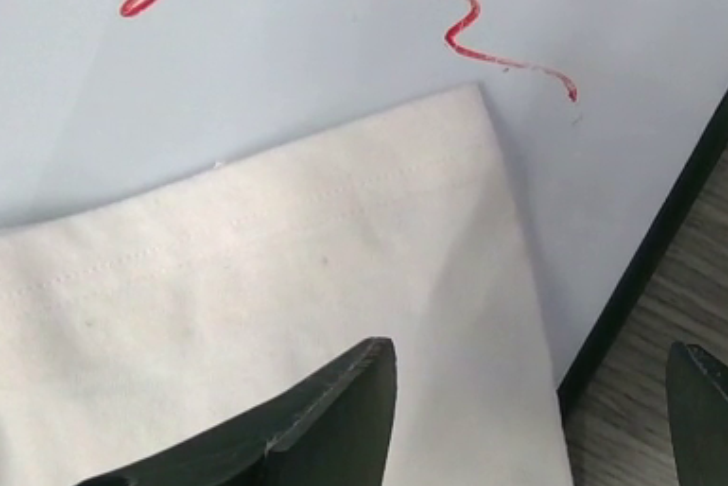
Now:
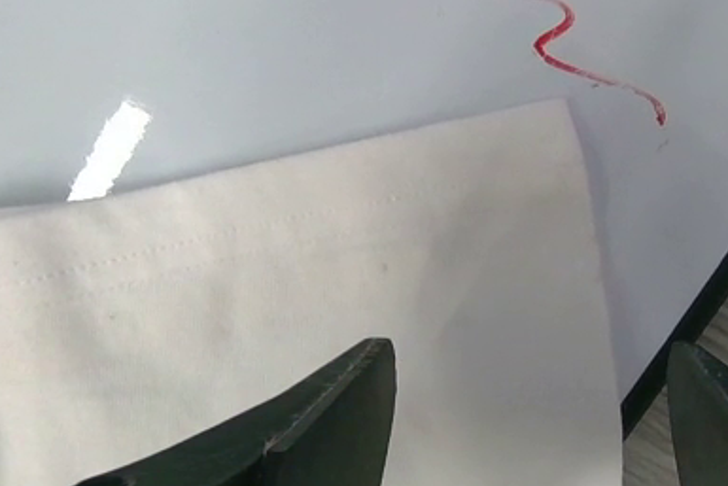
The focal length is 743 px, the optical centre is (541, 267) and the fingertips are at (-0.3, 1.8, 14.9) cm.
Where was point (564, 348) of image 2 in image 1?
[494, 326]
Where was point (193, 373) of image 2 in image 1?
[164, 372]
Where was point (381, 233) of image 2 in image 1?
[317, 228]
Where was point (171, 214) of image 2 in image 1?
[132, 226]
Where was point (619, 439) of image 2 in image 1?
[558, 413]
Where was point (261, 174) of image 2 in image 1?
[206, 183]
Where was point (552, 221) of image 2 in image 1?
[474, 203]
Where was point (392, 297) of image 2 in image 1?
[334, 289]
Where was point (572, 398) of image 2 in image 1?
[509, 375]
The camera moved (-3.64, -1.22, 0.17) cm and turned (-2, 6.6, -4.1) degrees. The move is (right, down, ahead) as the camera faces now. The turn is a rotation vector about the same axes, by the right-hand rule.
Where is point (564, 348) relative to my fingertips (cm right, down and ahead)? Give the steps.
Same point in image 1: (494, 326)
Lens distortion: small
Corrected for the turn = (494, 326) rotated by (2, -6.6, 4.1) degrees = (404, 294)
Shift in x = 404 − 564 = -160 px
Pixels from centre = 404 − 541 = -137 px
Depth = (focal length × move right − pixels from centre × move ahead) / shift = (743 × (-3.64) − (-137) × 0.17) / (-160) = (-2704.52 − (-23.29)) / (-160) = -2681.23 / (-160) = 16.8 cm
Right of the camera = (x − centre x) × depth / focal length = (564 − 541) × 16.8 / 743 = 0.5 cm
Down from the camera = (y − centre y) × depth / focal length = (348 − 267) × 16.8 / 743 = 1.8 cm
Offset = (right, down, depth) − fingertips = (0.5, 1.8, 16.8) − (-0.3, 1.8, 14.9) = (0.8, 0.0, 1.9) cm
Would the fingertips close on that exact spot? maybe
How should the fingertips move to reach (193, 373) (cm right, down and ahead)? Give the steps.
Same point in image 1: (164, 372)
Lens distortion: small
Corrected for the turn = (164, 372) rotated by (2, -6.6, 4.1) degrees = (45, 320)
Shift in x = 45 − 193 = -148 px
Pixels from centre = 45 − 541 = -496 px
Depth = (focal length × move right − pixels from centre × move ahead) / shift = (743 × (-3.64) − (-496) × 0.17) / (-148) = (-2704.52 − (-84.32)) / (-148) = -2620.2 / (-148) = 17.7 cm
Right of the camera = (x − centre x) × depth / focal length = (193 − 541) × 17.7 / 743 = -8.3 cm
Down from the camera = (y − centre y) × depth / focal length = (373 − 267) × 17.7 / 743 = 2.5 cm
Offset = (right, down, depth) − fingertips = (-8.3, 2.5, 17.7) − (-0.3, 1.8, 14.9) = (-8.0, 0.7, 2.8) cm
Would the fingertips close on that exact spot? no
